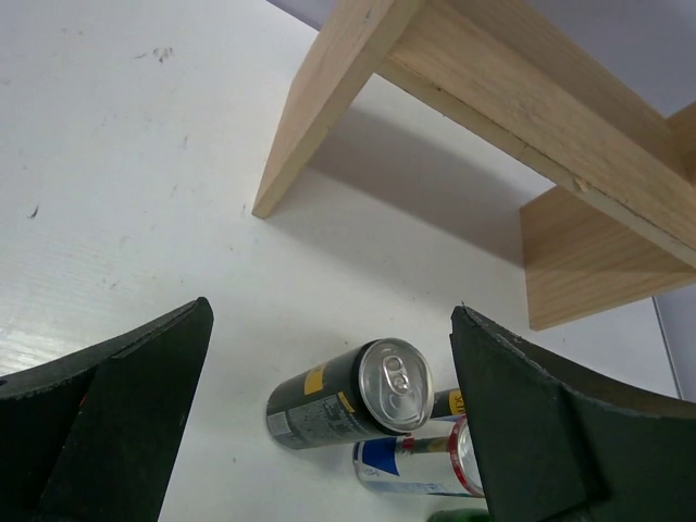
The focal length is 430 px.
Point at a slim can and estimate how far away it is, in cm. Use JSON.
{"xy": [371, 392], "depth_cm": 23.6}
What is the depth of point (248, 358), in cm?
36.0
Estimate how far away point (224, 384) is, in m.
0.343
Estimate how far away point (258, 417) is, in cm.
34.6
